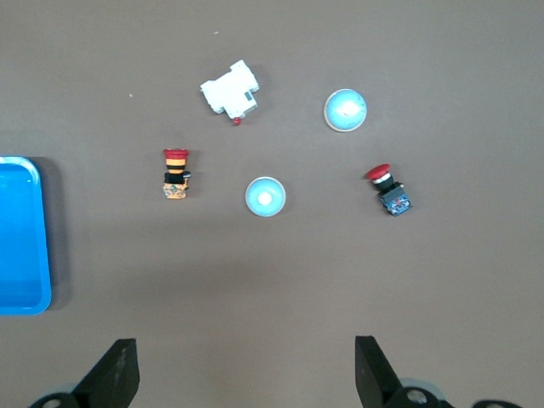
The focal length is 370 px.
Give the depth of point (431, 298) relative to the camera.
About 613 mm.
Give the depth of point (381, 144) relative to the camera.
About 585 mm.
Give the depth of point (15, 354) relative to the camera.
About 654 mm.
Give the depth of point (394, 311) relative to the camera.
About 618 mm.
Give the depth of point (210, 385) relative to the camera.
About 648 mm.
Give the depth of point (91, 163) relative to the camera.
About 605 mm.
